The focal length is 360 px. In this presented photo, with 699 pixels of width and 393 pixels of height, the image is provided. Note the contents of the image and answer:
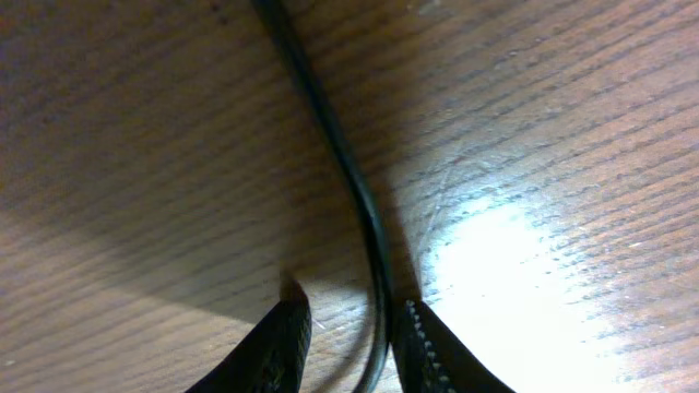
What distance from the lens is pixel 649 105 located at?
72mm

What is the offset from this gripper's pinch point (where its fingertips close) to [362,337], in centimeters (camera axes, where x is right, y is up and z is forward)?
(0.4, -0.6, 0.4)

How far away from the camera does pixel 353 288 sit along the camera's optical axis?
0.091 meters

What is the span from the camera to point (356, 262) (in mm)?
88

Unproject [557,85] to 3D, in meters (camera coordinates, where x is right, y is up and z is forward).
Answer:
(0.041, 0.022, 0.070)

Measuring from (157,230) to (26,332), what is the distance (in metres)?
0.054

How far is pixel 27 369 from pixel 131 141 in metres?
0.084

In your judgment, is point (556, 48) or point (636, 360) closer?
point (556, 48)

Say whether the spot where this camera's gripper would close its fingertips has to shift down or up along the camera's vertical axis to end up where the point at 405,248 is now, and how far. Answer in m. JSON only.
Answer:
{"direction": "up", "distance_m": 0.021}

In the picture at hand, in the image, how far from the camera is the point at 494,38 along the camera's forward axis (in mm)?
66

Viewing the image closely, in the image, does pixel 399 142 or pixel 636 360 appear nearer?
pixel 399 142

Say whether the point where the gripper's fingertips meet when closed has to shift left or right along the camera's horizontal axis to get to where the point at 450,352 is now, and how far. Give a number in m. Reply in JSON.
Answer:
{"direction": "right", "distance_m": 0.019}

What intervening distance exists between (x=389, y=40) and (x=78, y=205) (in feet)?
0.255

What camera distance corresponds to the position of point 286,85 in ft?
0.228

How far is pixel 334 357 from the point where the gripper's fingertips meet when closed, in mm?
15

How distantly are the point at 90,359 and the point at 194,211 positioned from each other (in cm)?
6.3

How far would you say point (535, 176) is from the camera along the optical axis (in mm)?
78

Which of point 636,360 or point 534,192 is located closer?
point 534,192

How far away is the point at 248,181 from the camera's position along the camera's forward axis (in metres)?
0.078

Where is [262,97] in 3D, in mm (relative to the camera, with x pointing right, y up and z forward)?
(-18, 20, 70)

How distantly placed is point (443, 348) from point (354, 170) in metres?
0.040

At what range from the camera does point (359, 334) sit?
98mm

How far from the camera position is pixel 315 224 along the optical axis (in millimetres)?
83

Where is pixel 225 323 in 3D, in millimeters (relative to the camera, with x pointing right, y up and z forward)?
(-34, -34, 96)
